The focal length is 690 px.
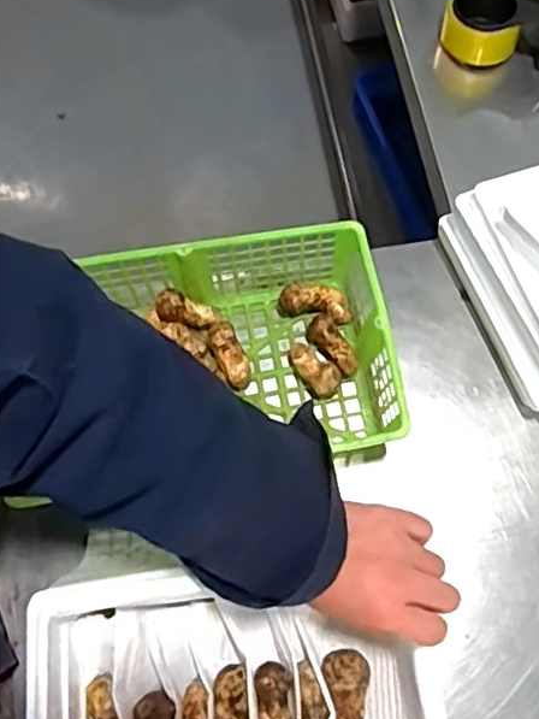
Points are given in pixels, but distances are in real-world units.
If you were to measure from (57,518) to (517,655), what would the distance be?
18.19 inches

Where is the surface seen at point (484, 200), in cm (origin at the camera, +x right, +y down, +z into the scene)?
(21.9, -16.2, 68.7)

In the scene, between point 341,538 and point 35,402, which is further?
point 341,538

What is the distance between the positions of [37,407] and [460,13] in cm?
74.6

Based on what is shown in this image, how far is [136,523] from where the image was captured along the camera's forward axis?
46.4 cm

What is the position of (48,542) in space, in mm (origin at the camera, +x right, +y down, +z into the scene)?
(-214, 178, 704)

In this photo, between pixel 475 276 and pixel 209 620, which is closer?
pixel 209 620

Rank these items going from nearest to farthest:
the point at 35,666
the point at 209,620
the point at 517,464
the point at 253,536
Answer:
the point at 253,536, the point at 35,666, the point at 209,620, the point at 517,464

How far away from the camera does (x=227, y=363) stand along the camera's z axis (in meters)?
0.705

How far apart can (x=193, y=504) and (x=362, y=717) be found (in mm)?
270

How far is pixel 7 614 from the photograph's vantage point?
0.666 m

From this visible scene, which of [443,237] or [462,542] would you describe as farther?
[443,237]

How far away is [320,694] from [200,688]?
3.94 inches

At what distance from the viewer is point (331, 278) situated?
755mm

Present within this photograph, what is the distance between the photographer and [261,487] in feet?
1.429

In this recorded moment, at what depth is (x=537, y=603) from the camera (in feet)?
2.111

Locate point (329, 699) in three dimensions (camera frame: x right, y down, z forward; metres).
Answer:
(0.049, 0.277, 0.573)

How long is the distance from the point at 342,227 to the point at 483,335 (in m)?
0.205

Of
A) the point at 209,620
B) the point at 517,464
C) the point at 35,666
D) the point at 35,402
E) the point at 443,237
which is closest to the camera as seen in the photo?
the point at 35,402

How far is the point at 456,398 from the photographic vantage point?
719 mm

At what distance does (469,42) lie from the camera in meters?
0.848

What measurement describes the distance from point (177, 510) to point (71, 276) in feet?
0.519

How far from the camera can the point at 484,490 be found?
688 mm
